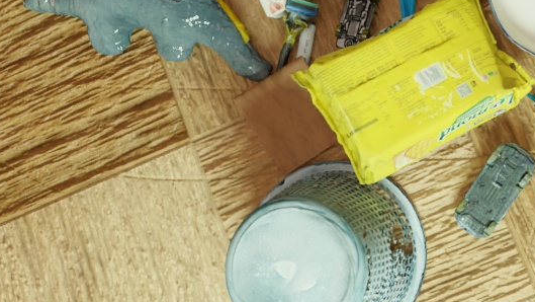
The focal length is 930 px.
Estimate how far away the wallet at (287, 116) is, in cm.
114.0
